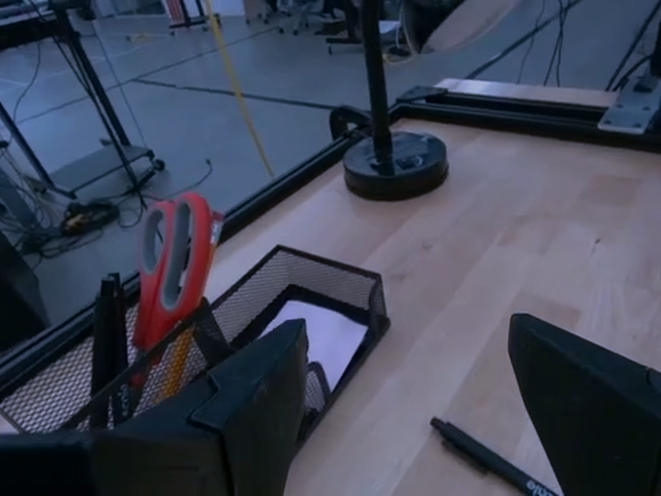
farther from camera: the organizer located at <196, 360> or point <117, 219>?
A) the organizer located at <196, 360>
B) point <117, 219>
B
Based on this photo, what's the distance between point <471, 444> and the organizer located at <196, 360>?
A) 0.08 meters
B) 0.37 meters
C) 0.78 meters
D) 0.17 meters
D
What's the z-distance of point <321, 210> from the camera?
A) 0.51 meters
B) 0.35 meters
A
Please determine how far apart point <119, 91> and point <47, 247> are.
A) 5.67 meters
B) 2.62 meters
B
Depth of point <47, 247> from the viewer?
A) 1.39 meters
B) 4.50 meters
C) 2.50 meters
C
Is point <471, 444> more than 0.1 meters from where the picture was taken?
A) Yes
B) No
A
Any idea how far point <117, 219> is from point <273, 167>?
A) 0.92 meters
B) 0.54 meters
A
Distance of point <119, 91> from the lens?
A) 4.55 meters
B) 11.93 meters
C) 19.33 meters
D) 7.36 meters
A
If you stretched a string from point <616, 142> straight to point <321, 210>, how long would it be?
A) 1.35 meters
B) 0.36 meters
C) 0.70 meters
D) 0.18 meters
B
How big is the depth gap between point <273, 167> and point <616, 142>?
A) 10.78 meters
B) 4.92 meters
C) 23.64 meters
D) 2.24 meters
D
